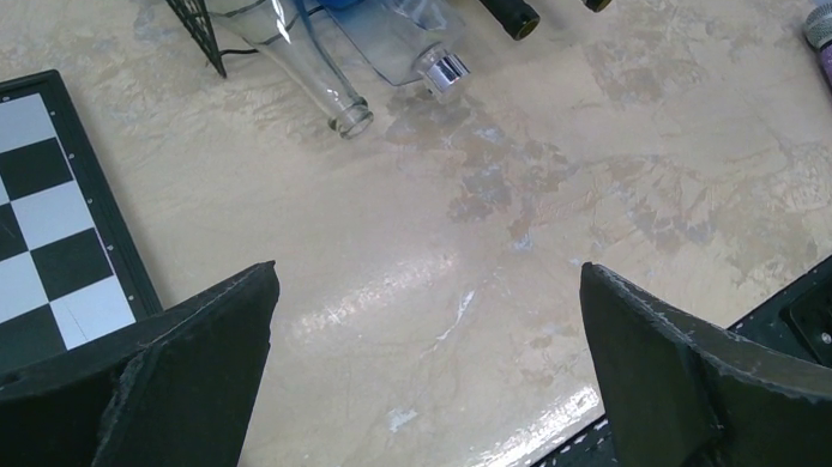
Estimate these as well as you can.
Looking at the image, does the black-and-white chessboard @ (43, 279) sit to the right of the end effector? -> nope
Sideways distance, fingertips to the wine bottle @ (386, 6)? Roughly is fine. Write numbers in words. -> forty-four millimetres to the left
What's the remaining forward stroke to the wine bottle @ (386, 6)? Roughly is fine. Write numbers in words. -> two hundred eighty millimetres
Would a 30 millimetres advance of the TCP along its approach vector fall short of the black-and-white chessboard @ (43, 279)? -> yep
